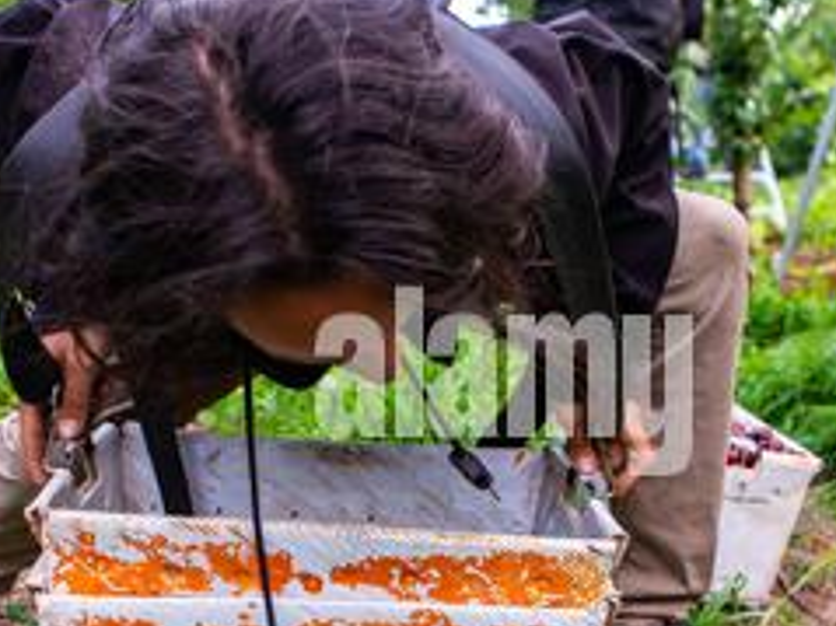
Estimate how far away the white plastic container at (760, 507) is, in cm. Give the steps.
Opposite edges: (776, 429), (753, 607)
Real span ≈ 25.8 cm
Span in the image = √((776 − 753)² + (607 − 429)²) = 179 px
Focal length ≈ 1180 px
Depth = focal length × real span / span in the image = 1180 × 25.8 / 179 = 170.1 cm
